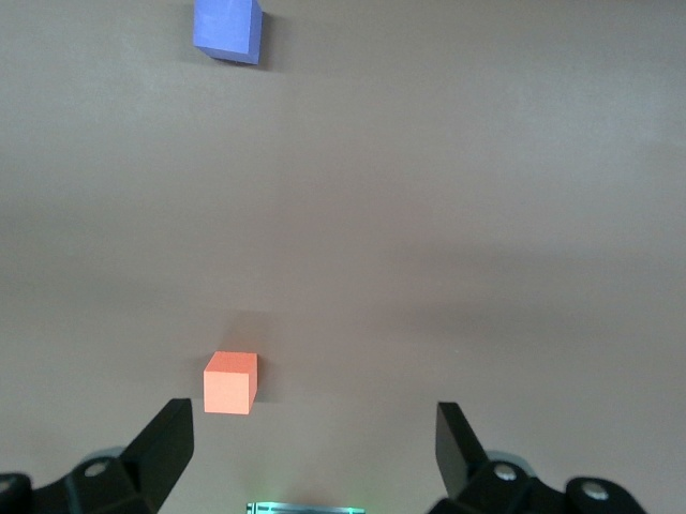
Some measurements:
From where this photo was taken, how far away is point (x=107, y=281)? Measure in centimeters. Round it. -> Approximately 57 cm
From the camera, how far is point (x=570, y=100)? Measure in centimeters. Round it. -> Approximately 52 cm
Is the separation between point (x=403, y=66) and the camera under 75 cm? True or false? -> True
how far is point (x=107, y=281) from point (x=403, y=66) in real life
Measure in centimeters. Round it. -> Approximately 49 cm
